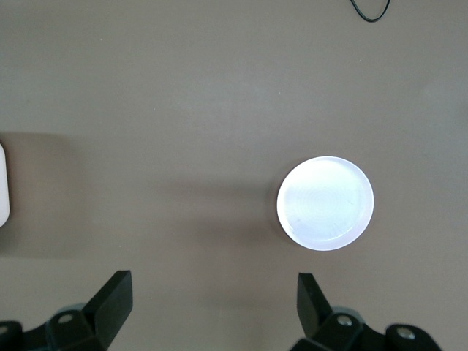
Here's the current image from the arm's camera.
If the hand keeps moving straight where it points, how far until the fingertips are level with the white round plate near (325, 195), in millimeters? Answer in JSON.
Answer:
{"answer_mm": 386}
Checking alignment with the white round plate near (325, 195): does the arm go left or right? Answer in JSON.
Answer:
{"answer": "right"}
